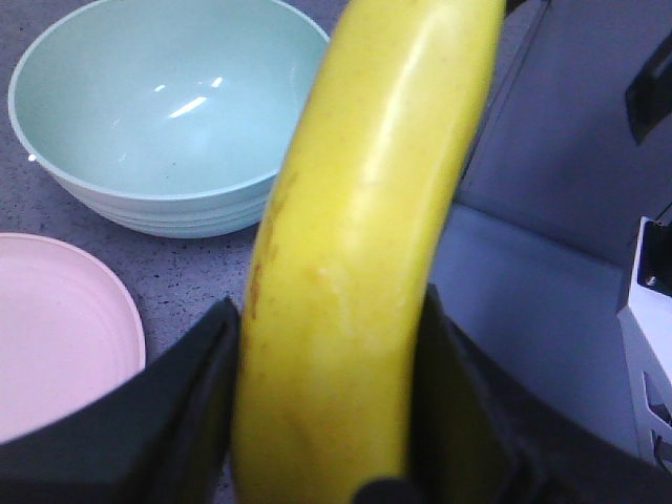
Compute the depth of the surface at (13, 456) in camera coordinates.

0.063 meters.

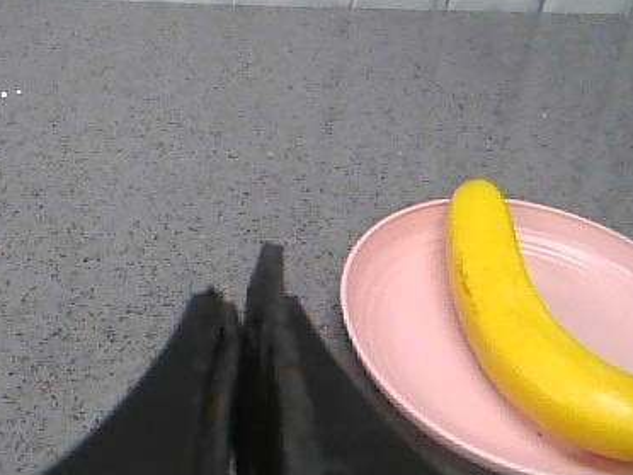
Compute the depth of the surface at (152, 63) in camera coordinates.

0.655 meters.

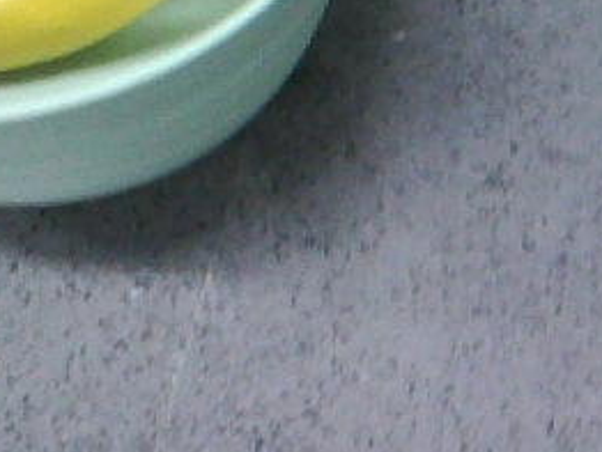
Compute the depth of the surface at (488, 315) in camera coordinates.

0.336 meters.

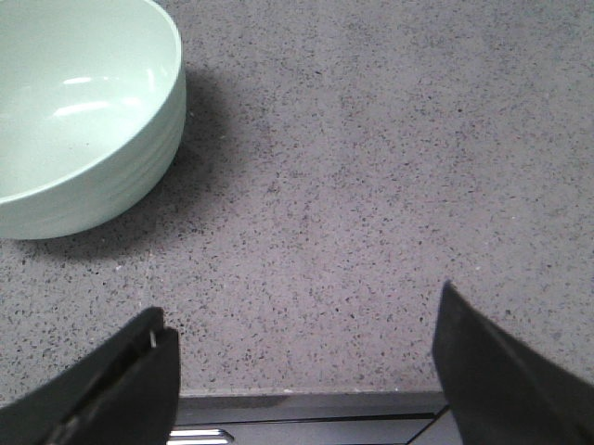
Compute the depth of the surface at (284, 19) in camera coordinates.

0.456 meters.

